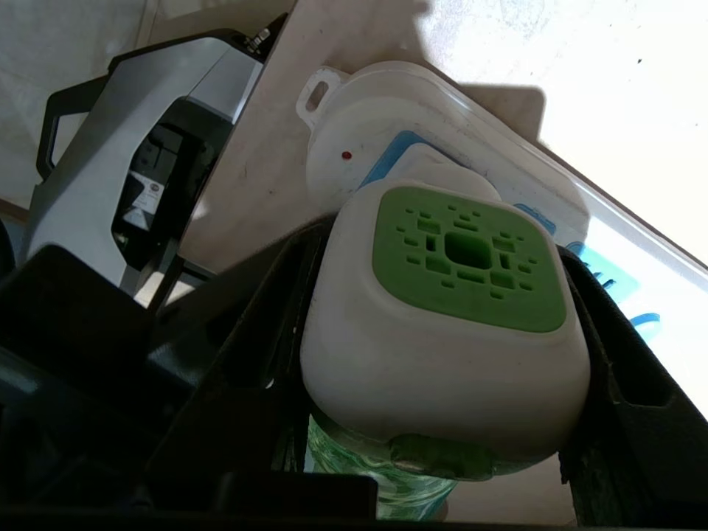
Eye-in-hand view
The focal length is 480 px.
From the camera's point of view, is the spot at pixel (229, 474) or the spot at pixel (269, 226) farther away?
spot at pixel (269, 226)
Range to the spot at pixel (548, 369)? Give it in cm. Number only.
7.5
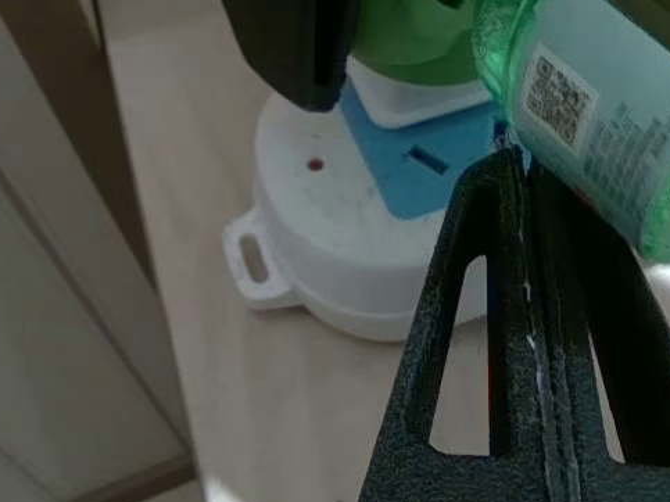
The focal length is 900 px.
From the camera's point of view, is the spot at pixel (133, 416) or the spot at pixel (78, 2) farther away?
spot at pixel (133, 416)
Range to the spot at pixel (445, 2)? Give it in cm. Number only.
11.6
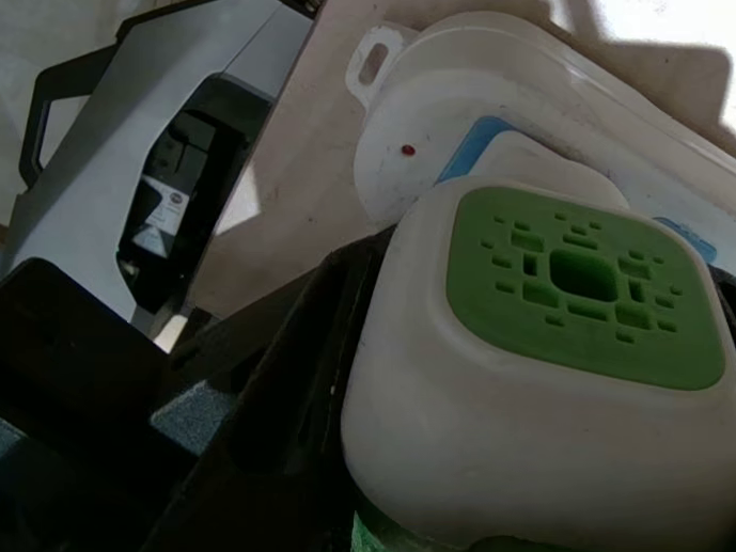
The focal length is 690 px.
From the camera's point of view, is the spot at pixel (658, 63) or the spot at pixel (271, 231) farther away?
spot at pixel (271, 231)
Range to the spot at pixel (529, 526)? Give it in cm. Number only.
7.4
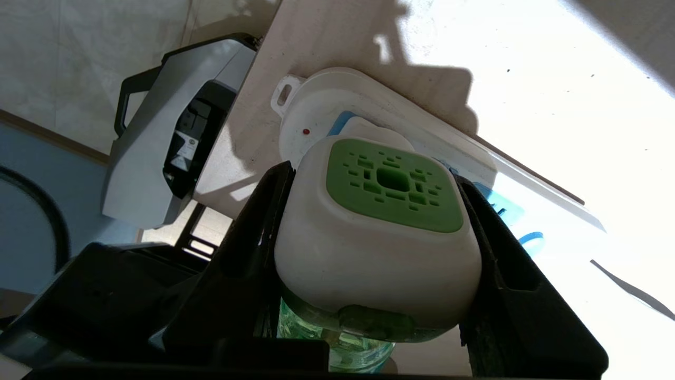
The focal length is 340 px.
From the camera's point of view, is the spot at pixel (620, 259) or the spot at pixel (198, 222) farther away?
spot at pixel (198, 222)
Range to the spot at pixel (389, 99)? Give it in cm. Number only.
15.2
